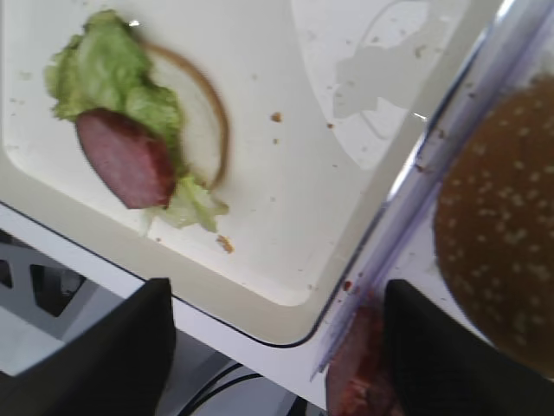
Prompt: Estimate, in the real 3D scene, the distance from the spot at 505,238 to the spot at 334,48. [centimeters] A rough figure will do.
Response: approx. 11 cm

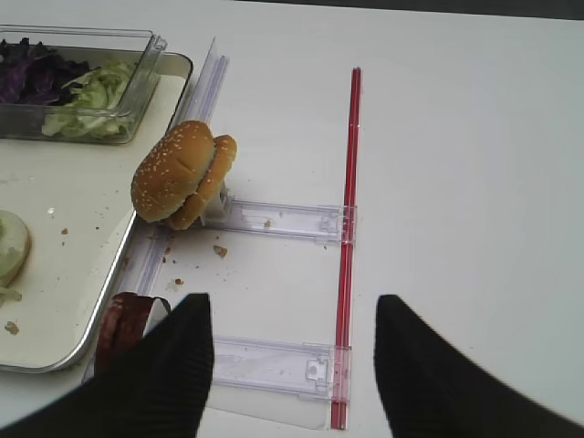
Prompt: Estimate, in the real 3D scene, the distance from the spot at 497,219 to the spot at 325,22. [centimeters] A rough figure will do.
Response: approx. 35 cm

